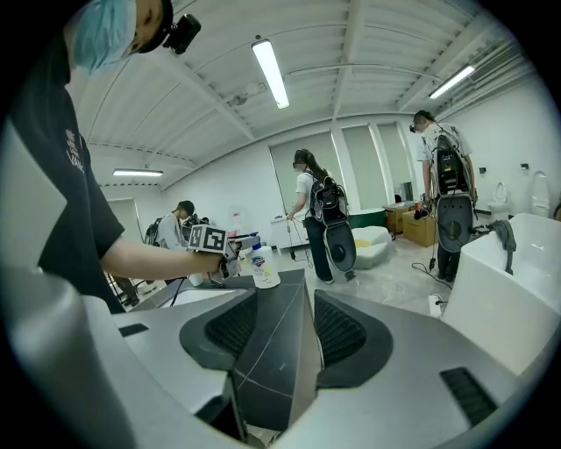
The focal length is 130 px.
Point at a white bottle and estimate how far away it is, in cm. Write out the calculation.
Position in the image: (266, 274)
Edge pixels: (251, 269), (274, 262)
Apparent span = √((274 − 251)² + (269 − 262)²) = 24 px
Actual span ≈ 8.0 cm
Depth = focal length × actual span ÷ apparent span = 130 × 8.0 ÷ 24 = 43.3 cm
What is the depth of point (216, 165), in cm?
316.6
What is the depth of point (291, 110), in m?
2.177
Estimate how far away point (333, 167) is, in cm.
285.1
